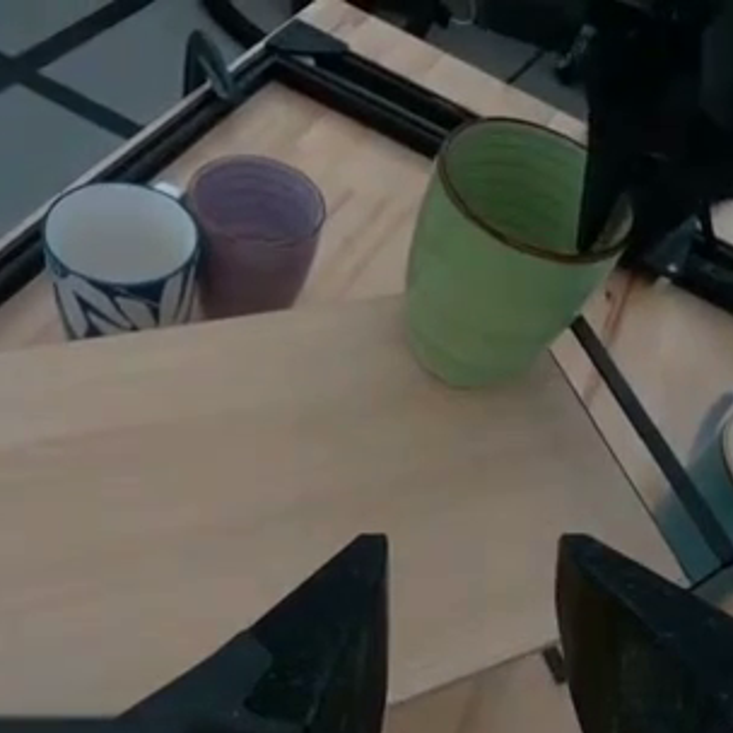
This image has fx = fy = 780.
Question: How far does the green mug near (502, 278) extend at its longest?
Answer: 12.2 cm.

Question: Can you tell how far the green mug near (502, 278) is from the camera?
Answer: It's about 31.4 cm away.

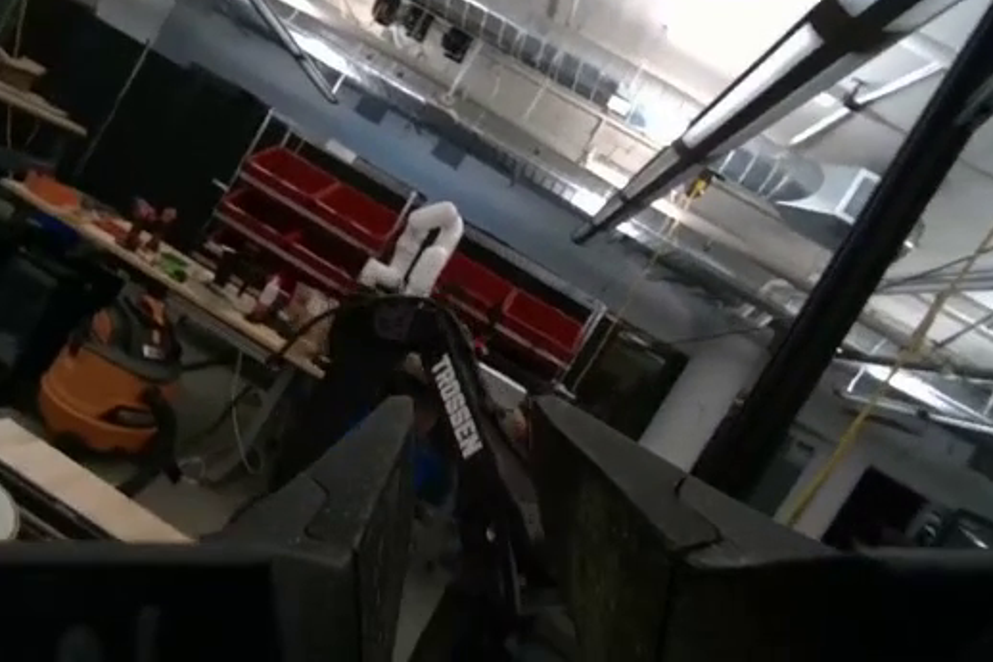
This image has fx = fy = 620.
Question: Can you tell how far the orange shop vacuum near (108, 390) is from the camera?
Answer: It's about 246.0 cm away.

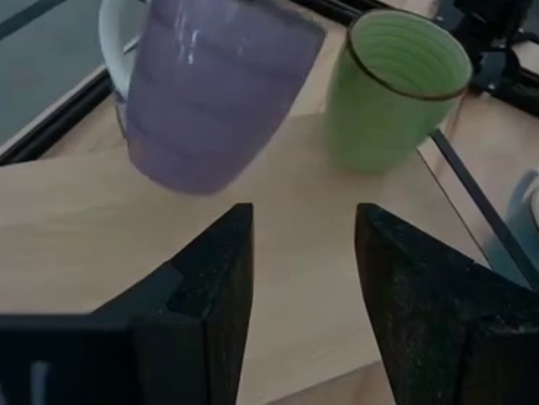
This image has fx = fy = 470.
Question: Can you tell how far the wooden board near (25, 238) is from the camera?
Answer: It's about 29.4 cm away.

